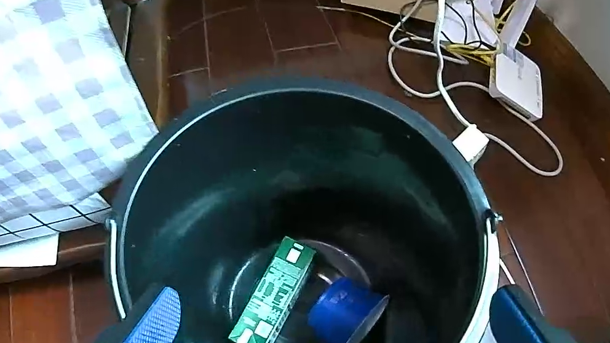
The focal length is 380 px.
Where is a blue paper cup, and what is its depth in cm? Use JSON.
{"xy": [345, 311], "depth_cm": 34.2}
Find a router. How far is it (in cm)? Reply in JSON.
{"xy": [517, 80], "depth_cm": 59.5}
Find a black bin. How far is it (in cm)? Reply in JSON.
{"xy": [304, 100], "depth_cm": 27.6}
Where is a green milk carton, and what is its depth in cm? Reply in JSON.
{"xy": [273, 302], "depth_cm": 36.6}
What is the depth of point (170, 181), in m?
0.26
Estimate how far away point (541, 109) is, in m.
0.59
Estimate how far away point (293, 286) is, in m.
0.38
